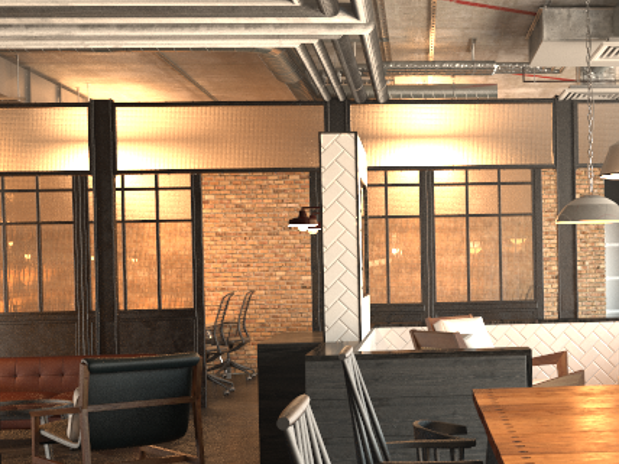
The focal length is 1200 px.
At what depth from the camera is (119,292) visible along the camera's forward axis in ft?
38.5

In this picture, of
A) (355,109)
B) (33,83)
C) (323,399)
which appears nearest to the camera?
(323,399)

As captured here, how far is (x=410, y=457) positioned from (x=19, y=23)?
3513 mm

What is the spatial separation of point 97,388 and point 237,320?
7.12 m

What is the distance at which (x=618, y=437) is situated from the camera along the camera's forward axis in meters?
3.16

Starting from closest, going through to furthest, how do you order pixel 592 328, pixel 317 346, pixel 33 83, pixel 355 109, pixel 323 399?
pixel 323 399
pixel 317 346
pixel 592 328
pixel 355 109
pixel 33 83

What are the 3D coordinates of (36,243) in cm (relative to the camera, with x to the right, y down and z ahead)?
(-246, 13, 1182)

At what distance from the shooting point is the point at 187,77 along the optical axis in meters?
11.7

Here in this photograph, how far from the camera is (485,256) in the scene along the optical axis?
11436mm

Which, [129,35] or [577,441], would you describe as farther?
[129,35]

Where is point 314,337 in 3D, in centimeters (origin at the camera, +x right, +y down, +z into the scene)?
(5, 70, 801)

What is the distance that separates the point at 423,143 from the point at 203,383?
315 cm

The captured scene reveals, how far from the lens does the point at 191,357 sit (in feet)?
24.3

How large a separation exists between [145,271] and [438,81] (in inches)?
131

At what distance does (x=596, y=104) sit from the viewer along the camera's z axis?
10352 millimetres

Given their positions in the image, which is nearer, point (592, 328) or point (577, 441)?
point (577, 441)

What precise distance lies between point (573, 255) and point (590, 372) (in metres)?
1.23

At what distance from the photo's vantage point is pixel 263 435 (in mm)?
7490

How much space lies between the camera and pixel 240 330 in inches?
605

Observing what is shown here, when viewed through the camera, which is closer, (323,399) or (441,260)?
(323,399)

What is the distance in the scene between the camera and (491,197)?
11.4 m

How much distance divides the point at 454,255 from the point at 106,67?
355 centimetres

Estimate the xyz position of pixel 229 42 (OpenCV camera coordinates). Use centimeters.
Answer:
(-48, -119, 790)
